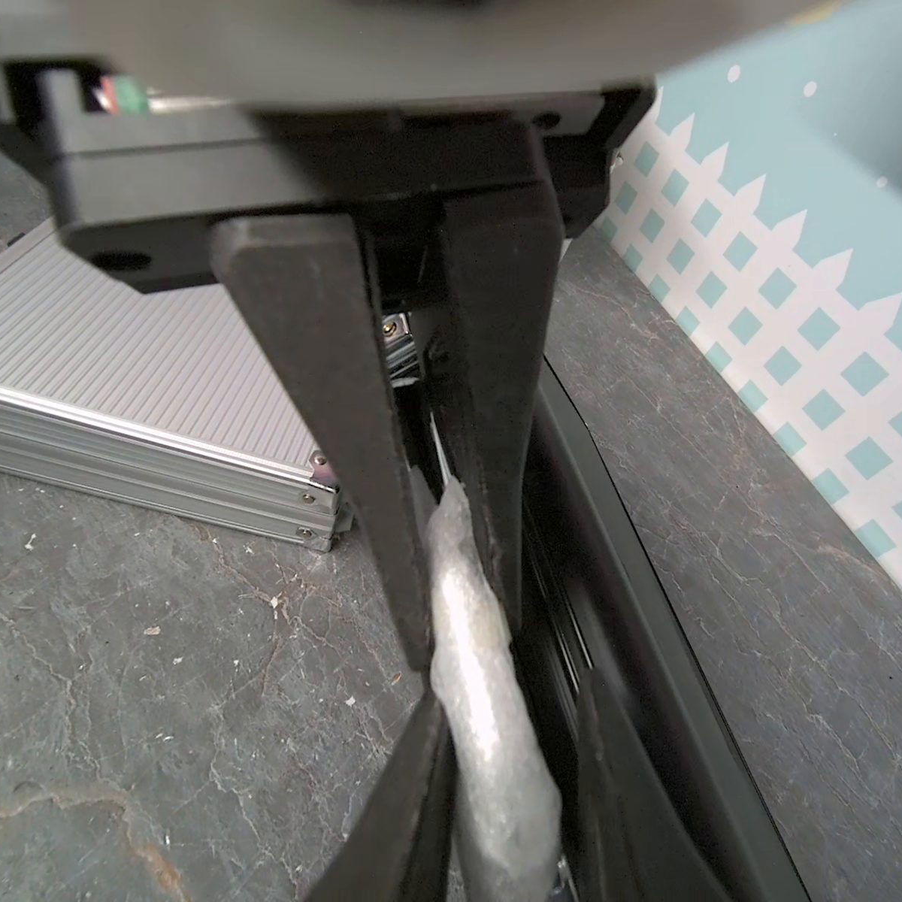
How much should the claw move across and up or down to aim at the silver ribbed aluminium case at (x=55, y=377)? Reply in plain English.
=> 21.9 centimetres to the left and 0.4 centimetres up, roughly.
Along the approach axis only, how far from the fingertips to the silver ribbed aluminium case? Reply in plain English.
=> 16.3 centimetres forward.
